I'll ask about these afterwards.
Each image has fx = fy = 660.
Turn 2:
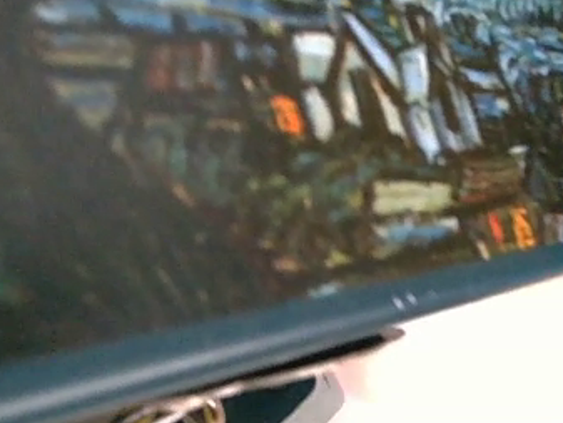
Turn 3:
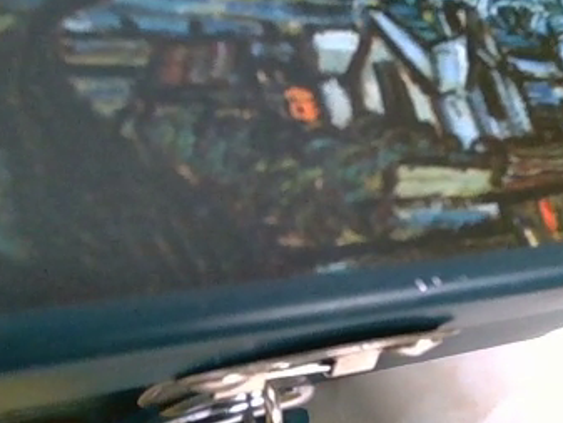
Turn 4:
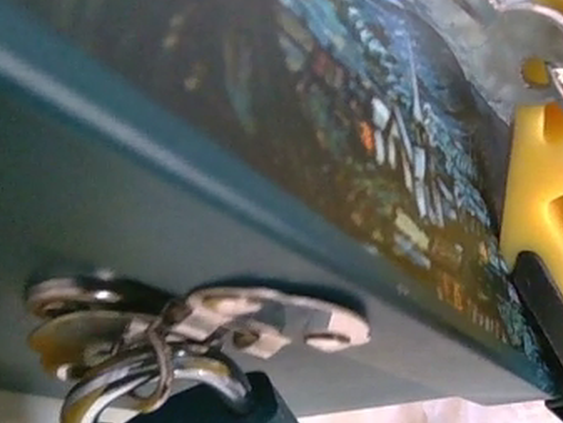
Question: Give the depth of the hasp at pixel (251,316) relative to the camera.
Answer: 59 mm

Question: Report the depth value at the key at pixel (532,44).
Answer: 80 mm

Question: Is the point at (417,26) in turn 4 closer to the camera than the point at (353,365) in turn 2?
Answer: yes

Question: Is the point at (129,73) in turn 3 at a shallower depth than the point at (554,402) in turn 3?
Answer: yes

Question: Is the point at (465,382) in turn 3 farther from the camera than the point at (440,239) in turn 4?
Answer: yes

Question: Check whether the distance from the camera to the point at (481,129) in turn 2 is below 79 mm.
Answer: yes

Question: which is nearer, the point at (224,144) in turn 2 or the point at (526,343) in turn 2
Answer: the point at (224,144) in turn 2

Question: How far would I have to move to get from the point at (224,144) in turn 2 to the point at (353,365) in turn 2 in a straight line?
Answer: 97 mm

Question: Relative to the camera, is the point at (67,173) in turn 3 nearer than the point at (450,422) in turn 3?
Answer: yes

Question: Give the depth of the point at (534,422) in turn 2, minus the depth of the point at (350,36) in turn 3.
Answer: 110 mm

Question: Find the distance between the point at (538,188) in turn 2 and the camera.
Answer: 59 mm

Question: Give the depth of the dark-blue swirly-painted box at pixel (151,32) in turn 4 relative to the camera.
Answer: 36 mm

